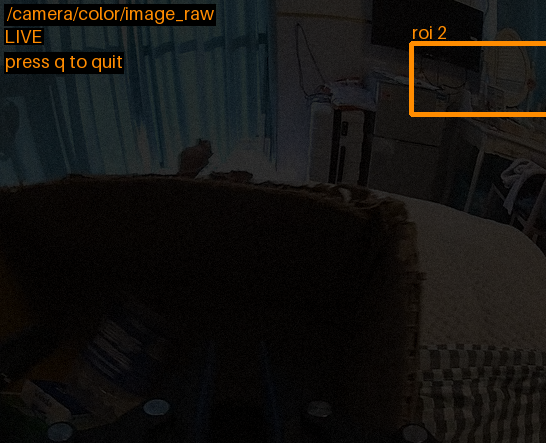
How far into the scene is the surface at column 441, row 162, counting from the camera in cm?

175.6 cm

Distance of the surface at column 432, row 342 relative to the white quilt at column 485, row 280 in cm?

12.5 cm

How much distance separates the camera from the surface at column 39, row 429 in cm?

12.8 cm

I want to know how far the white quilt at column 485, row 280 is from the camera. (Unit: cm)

28.8 cm

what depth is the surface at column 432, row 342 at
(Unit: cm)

22.5 cm

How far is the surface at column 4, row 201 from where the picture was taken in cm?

15.3 cm

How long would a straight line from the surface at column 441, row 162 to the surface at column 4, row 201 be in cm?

204.7 cm

